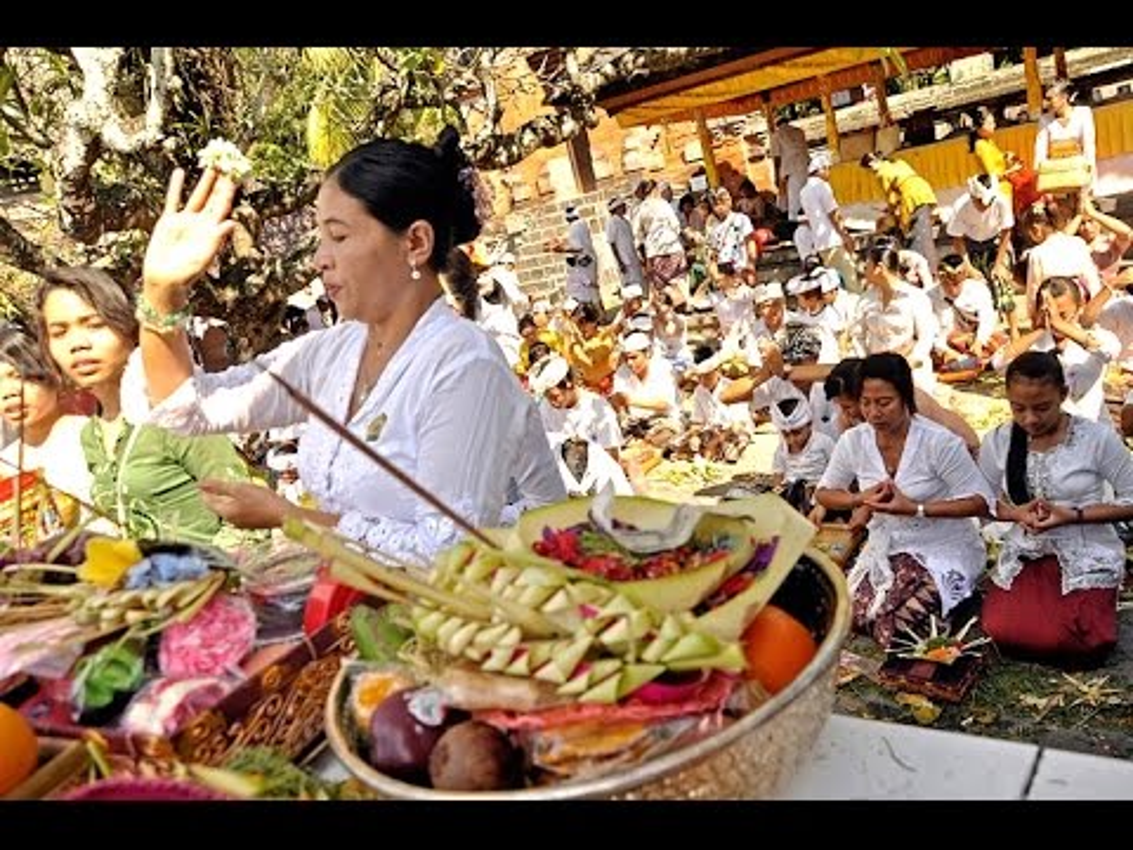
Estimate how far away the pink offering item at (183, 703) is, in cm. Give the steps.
Edge pixels: (126, 735), (209, 676)
Real size ≈ 12.7 cm
Size in the image = sqrt((209 - 126)^2 + (735 - 676)^2) = 102 px
Focal length ≈ 1070 px
Distance = focal length * real size / size in the image = 1070 * 12.7 / 102 = 133.2 cm
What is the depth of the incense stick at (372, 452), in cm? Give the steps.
Edge pixels: (257, 365), (493, 547)
Real size ≈ 32.2 cm
Size in the image = sqrt((493 - 257)^2 + (547 - 365)^2) = 298 px
Distance = focal length * real size / size in the image = 1070 * 32.2 / 298 = 115.6 cm
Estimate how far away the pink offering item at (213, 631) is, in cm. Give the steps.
Edge pixels: (160, 674), (255, 613)
Real size ≈ 15.0 cm
Size in the image = sqrt((255 - 160)^2 + (674 - 613)^2) = 113 px
Distance = focal length * real size / size in the image = 1070 * 15.0 / 113 = 142.0 cm
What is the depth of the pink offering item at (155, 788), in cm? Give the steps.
Edge pixels: (64, 795), (226, 795)
Real size ≈ 17.8 cm
Size in the image = 226 - 64 = 162 px
Distance = focal length * real size / size in the image = 1070 * 17.8 / 162 = 117.6 cm
